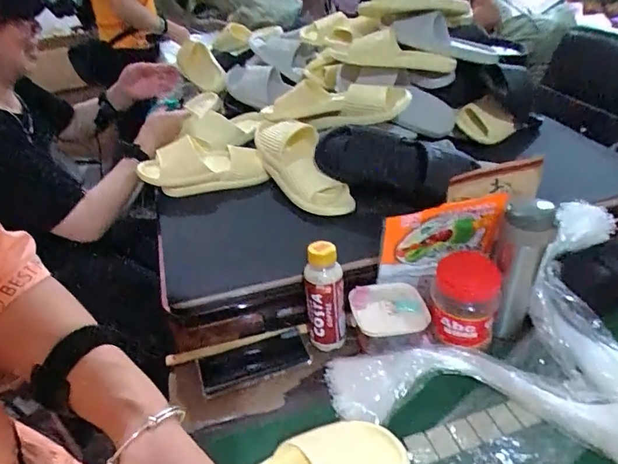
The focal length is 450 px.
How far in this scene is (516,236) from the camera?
615mm

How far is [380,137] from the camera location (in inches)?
32.13

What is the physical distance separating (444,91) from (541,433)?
2.326ft

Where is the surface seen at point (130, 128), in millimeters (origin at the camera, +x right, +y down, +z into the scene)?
(-444, -258, 1119)

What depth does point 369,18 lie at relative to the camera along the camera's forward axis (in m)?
1.030

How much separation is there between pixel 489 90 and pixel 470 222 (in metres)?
0.482

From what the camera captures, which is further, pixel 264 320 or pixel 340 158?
pixel 340 158

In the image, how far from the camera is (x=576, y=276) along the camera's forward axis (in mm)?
789

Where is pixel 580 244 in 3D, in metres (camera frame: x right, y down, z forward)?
(0.458, 0.021, 0.756)

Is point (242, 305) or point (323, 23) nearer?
point (242, 305)

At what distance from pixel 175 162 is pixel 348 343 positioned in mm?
497

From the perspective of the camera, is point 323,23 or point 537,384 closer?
point 537,384

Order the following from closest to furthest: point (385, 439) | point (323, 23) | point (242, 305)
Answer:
point (385, 439) → point (242, 305) → point (323, 23)

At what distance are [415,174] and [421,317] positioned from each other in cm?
27.9

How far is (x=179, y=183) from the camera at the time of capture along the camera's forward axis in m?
0.892

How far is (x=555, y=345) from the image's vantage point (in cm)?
61.5

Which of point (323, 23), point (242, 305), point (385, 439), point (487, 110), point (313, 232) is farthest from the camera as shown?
point (323, 23)

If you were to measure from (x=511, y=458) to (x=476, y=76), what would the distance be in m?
0.729

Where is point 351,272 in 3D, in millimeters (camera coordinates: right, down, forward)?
(71, 67, 745)

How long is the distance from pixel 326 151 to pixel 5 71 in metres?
0.639

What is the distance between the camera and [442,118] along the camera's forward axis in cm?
106.0

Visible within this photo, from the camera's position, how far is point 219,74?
1.266 metres

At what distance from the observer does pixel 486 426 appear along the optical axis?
22.89 inches
